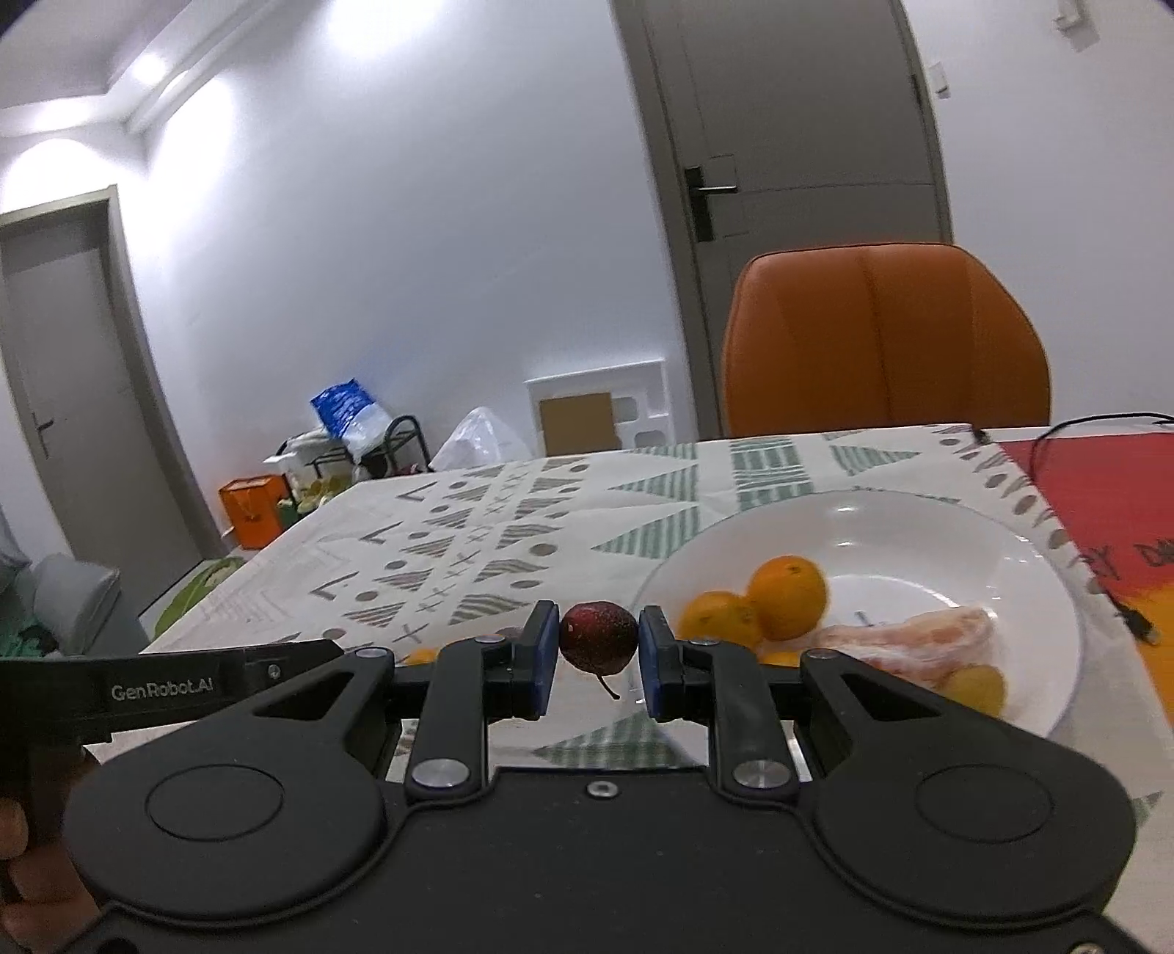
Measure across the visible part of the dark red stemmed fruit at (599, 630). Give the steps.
Real span ~ 1.8 cm
Endpoints: (585, 671), (610, 602)
Span in pixels = sqrt((610 - 585)**2 + (671 - 602)**2) = 73 px
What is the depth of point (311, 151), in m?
1.583
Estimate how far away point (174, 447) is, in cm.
208.3
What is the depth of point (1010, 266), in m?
1.013
